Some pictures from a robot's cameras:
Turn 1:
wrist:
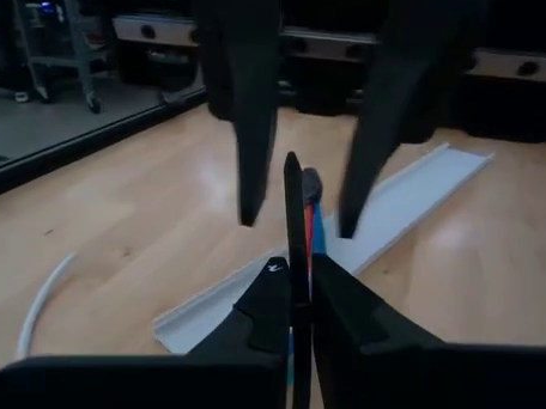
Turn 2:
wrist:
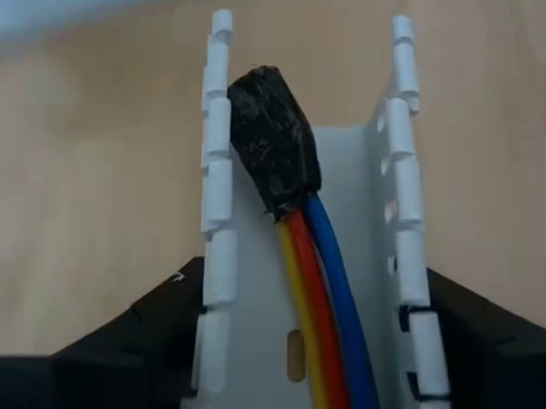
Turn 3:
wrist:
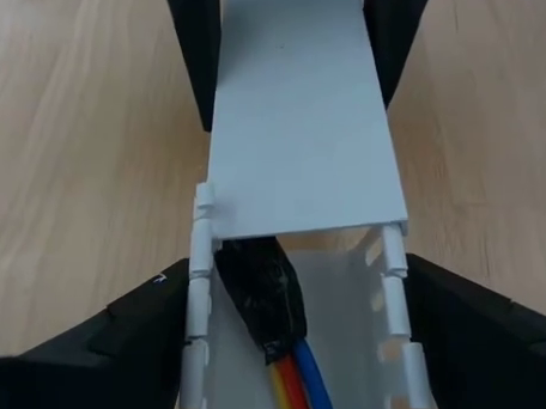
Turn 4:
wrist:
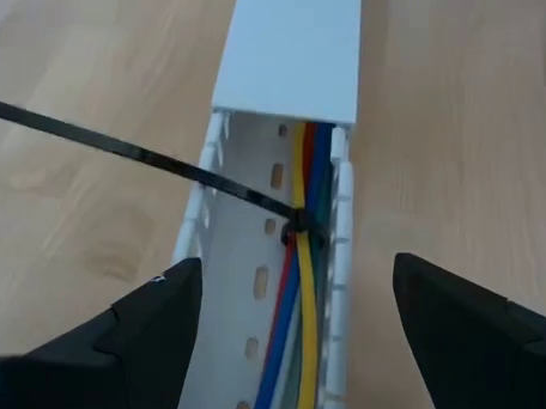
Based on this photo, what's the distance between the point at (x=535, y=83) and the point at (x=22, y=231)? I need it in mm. 266 mm
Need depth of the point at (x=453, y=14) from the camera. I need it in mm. About 233 mm.
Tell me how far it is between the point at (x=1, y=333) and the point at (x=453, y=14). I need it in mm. They're about 282 mm apart.
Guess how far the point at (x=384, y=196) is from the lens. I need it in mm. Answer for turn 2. I'd say 108 mm.
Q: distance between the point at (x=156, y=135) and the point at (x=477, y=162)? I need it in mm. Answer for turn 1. Straight line: 373 mm.
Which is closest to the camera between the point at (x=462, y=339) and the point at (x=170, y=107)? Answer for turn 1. It's the point at (x=462, y=339).
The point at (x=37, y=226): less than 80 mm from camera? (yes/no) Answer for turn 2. no
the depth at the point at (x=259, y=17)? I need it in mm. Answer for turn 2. I'd say 155 mm.
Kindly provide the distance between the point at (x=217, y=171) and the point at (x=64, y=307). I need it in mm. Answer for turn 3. Roughly 80 mm in a straight line.
